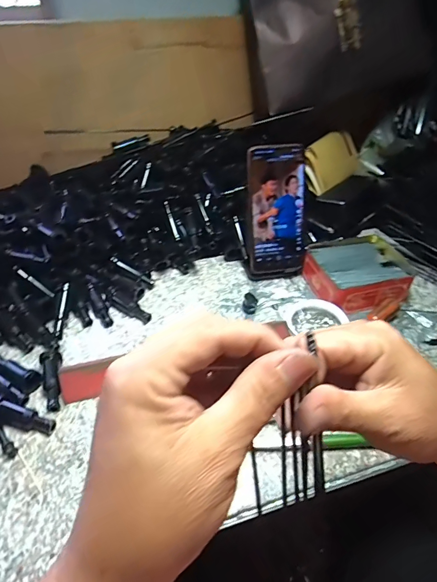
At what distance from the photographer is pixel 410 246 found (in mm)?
601

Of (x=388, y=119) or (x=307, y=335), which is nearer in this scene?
(x=307, y=335)

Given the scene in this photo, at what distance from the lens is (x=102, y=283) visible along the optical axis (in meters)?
0.542

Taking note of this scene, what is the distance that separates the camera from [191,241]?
600 mm

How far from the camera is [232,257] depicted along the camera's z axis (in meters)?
0.601

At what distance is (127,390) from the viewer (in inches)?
5.66

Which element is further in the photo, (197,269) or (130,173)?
(130,173)

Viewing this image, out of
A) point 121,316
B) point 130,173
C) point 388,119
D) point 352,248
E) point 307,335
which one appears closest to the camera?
point 307,335

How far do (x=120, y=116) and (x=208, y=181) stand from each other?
21.0cm

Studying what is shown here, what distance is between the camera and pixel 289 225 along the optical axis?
54.9 centimetres

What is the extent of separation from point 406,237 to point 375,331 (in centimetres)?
44.4

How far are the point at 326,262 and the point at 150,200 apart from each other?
0.279m

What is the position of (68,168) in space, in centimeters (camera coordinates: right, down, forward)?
(-26.5, -21.6, 69.5)

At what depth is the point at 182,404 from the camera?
0.153 m

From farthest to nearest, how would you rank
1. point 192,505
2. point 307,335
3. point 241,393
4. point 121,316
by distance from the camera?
point 121,316 → point 307,335 → point 241,393 → point 192,505

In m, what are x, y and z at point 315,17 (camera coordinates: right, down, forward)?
(0.149, -0.422, 0.606)

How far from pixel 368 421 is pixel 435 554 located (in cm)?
43.8

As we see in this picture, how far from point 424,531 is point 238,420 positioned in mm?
502

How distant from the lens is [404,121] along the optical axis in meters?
0.752

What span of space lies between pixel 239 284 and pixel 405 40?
53.0 centimetres

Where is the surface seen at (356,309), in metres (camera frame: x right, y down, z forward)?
(0.182, 0.025, 0.520)

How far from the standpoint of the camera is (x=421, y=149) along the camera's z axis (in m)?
0.712
